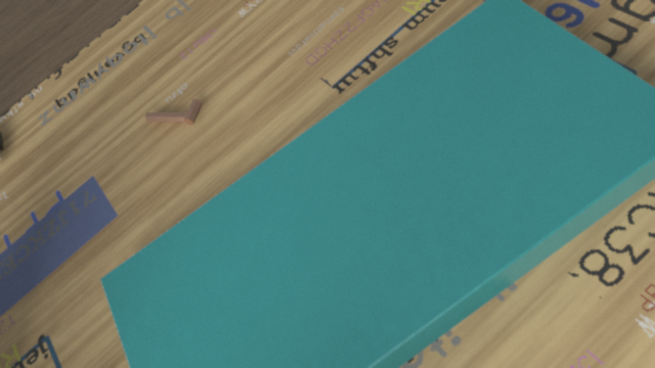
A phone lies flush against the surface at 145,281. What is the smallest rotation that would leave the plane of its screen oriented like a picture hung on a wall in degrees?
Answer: 90
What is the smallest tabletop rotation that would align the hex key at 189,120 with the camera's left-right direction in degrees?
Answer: 15
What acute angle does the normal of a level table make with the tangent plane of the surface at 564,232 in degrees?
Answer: 0
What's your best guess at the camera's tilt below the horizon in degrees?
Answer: 54
